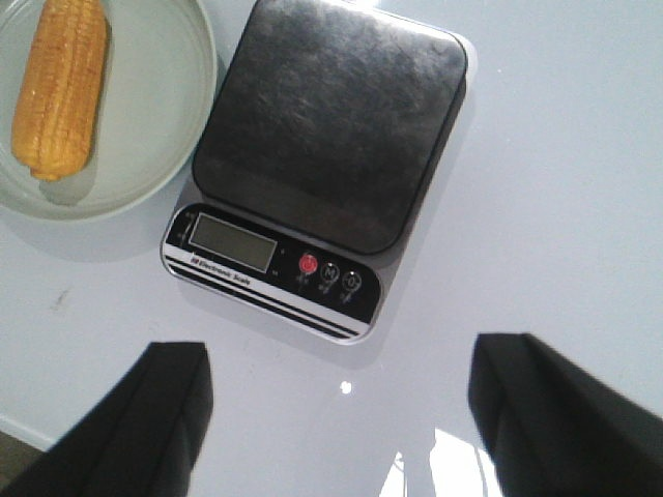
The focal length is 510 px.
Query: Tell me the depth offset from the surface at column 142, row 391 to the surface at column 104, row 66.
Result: 27.0 cm.
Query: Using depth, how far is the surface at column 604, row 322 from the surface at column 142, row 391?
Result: 30.5 cm.
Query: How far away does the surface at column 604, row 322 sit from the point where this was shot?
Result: 31.8 cm.
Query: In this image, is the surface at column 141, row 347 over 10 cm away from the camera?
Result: Yes.
